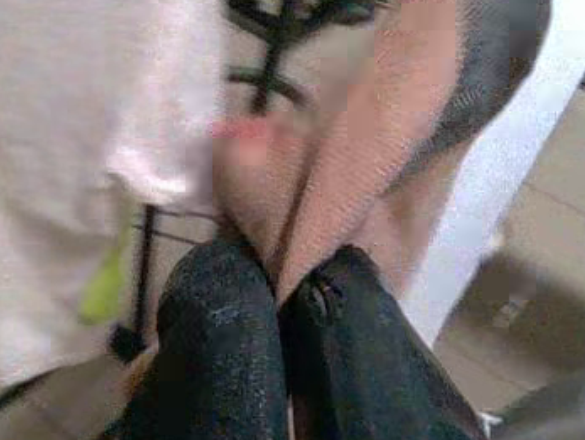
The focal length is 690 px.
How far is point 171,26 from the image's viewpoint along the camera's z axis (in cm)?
44.3

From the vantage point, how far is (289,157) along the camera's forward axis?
8.6cm

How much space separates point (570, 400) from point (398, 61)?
0.479 meters

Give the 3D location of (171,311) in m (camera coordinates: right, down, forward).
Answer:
(-0.013, 0.010, 0.074)

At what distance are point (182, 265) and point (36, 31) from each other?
0.429 meters

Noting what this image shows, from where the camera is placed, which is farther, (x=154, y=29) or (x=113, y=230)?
(x=113, y=230)

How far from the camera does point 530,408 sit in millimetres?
534

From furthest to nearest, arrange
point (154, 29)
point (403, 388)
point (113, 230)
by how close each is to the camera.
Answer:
point (113, 230) → point (154, 29) → point (403, 388)

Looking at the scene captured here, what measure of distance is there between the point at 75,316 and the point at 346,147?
65.7 cm

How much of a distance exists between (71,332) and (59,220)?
19.0 centimetres

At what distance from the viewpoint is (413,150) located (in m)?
0.086

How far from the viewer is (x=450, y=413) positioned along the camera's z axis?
0.215 ft

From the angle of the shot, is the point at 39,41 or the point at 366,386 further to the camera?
the point at 39,41

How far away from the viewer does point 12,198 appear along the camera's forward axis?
0.555 m

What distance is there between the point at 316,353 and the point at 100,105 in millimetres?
439

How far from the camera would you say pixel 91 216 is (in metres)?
0.553

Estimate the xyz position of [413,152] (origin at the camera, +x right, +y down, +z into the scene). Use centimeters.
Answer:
(1.5, -0.8, 8.6)

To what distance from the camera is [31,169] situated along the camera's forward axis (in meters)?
0.532

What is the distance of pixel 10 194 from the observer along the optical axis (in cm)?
55.4

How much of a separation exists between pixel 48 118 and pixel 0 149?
5.7cm

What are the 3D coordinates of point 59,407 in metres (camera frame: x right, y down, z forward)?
(-0.307, 0.248, 0.882)

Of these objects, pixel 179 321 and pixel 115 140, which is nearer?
pixel 179 321

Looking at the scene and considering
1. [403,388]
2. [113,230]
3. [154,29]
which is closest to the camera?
[403,388]
